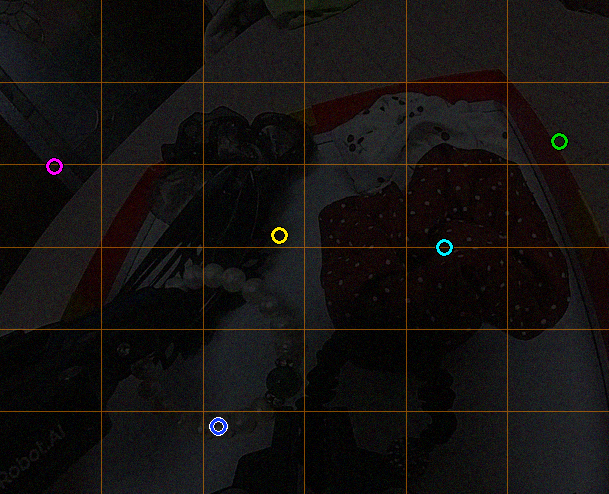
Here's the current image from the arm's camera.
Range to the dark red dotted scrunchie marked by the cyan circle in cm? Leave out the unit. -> 12.2
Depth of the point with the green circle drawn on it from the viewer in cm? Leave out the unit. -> 19.0
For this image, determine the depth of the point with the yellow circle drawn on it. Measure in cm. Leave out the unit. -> 20.7
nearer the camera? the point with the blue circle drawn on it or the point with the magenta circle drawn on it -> point with the blue circle drawn on it
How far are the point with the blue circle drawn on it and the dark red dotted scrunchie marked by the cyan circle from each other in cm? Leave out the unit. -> 10.3
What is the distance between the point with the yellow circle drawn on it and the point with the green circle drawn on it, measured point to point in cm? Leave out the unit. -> 16.6
